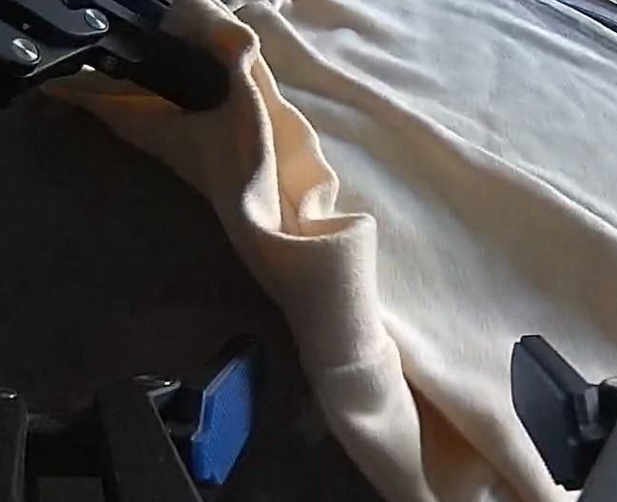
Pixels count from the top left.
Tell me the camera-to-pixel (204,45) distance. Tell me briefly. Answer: Pixel (204,45) sits about 7.7 inches away.
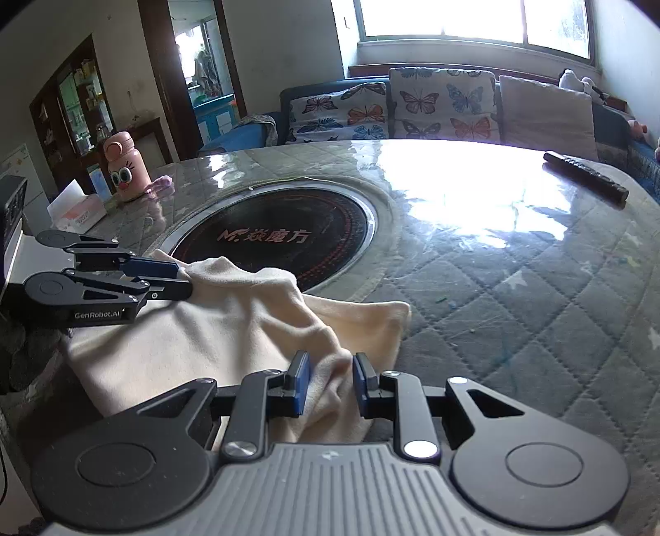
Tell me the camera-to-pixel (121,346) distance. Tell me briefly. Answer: Pixel (121,346) sits about 6.8 inches away.
